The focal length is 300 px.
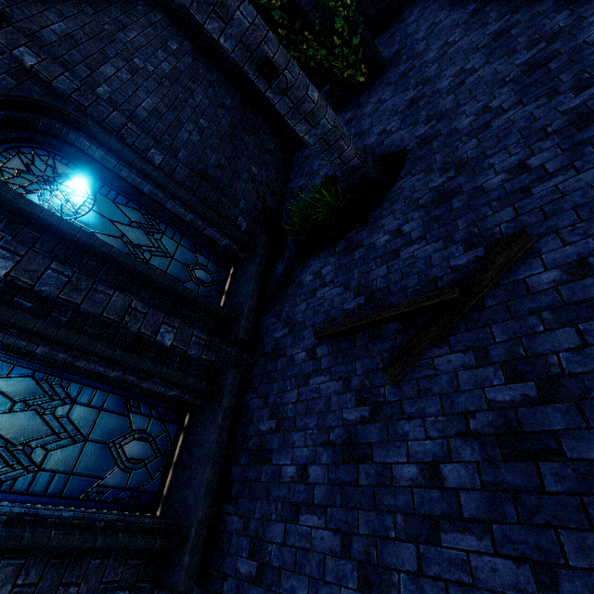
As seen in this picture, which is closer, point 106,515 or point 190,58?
point 106,515

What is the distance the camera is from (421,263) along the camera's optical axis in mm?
3688

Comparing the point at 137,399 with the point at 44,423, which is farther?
the point at 137,399

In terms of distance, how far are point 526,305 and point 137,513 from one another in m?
4.88

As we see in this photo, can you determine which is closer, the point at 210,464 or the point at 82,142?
the point at 210,464

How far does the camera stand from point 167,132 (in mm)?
5797

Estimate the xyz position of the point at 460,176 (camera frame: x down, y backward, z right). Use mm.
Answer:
(-1591, -3932, 2169)

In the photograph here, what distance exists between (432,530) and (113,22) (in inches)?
363

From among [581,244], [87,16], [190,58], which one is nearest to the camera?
[581,244]

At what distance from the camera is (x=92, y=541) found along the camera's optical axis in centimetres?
282

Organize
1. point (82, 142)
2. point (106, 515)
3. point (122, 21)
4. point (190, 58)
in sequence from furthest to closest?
point (190, 58) → point (122, 21) → point (82, 142) → point (106, 515)

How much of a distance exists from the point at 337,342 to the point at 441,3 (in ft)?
28.6

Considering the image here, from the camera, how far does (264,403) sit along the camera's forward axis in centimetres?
451

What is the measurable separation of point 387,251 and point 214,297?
129 inches

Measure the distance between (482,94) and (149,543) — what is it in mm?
7208

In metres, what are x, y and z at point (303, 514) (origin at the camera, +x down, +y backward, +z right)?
(2.32, -3.17, 0.06)

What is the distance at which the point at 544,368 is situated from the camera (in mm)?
2328

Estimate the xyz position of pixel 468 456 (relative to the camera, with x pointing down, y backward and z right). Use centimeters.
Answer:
(128, -240, 138)

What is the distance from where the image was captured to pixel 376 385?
3301 millimetres

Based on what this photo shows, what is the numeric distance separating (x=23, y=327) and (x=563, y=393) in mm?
4891

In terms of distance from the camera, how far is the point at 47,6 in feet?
15.9

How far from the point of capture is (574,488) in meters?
1.92

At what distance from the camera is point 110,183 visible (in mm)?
4977
